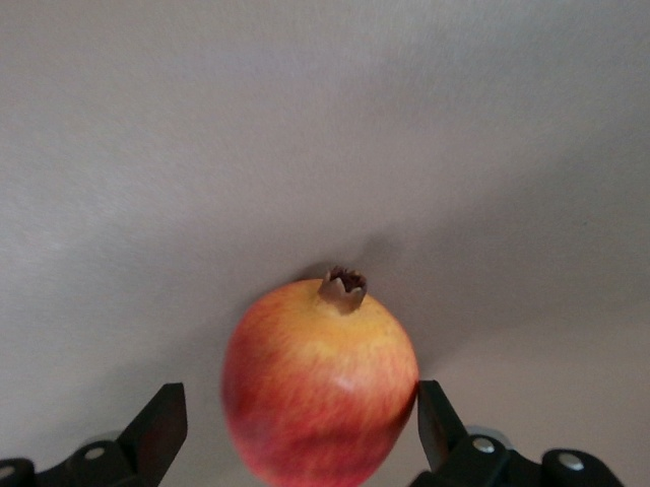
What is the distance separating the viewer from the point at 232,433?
0.457 ft

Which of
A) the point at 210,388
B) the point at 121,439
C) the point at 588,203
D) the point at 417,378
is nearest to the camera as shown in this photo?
the point at 121,439

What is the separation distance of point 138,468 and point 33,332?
0.113 meters

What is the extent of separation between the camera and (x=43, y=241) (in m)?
0.170

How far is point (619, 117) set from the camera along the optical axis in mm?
162

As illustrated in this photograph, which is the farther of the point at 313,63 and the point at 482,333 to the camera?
the point at 482,333

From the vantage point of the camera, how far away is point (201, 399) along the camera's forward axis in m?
0.195

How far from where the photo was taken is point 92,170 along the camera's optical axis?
0.163 metres

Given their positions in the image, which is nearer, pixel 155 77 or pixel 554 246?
pixel 155 77

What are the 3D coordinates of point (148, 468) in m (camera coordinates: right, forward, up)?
(-0.054, 0.118, -0.068)

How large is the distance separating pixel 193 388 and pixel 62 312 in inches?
2.76

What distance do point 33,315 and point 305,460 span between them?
0.477 ft

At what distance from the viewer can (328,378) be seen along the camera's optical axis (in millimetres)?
123

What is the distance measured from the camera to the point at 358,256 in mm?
175

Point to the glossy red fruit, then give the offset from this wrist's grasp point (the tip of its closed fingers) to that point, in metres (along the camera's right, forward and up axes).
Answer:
(320, 380), offset (0.009, -0.042, 0.017)

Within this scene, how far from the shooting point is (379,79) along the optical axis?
15.6 cm

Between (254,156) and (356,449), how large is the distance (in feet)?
0.381

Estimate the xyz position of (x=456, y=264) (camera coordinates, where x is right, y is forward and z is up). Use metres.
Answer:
(0.058, 0.178, -0.009)
